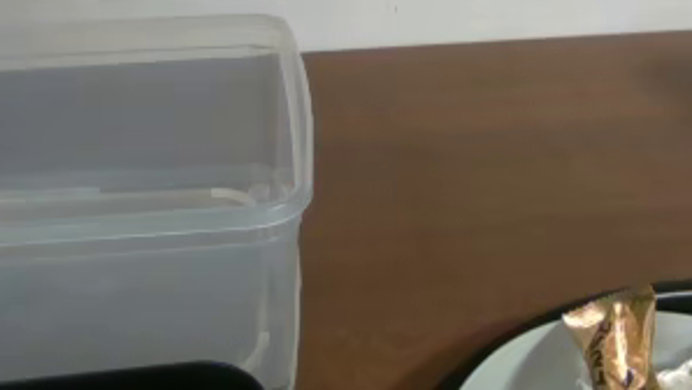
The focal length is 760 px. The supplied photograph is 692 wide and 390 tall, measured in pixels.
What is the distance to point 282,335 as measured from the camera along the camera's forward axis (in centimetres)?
29.2

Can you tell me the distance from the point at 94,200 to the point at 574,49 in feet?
1.332

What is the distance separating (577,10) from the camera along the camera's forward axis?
638 millimetres

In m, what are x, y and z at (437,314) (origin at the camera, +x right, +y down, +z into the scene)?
(0.043, 0.056, 0.364)

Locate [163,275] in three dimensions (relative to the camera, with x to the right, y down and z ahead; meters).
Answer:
(-0.063, 0.027, 0.261)

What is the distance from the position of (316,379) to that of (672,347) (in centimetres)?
15.0

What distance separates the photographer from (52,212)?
42.7 cm

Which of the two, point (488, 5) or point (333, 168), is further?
point (488, 5)

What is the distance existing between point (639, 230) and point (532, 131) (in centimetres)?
11.8

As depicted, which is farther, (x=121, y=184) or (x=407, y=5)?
(x=407, y=5)

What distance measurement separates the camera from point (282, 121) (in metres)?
0.367

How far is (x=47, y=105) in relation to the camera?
0.416 metres

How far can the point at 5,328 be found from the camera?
0.275 meters

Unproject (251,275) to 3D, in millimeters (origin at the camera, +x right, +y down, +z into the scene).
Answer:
(-33, 28, 265)

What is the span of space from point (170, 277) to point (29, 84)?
0.206 meters

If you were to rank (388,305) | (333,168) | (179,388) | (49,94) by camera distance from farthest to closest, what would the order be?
(333,168)
(49,94)
(388,305)
(179,388)

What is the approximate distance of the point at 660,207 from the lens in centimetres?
43.8

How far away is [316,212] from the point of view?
1.425 feet

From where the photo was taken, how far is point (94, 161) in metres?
0.439

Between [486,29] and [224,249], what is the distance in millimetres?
444

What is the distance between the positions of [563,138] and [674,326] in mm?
203

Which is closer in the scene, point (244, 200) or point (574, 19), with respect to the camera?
point (244, 200)

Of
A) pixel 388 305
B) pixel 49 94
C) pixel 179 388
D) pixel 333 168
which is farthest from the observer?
pixel 333 168
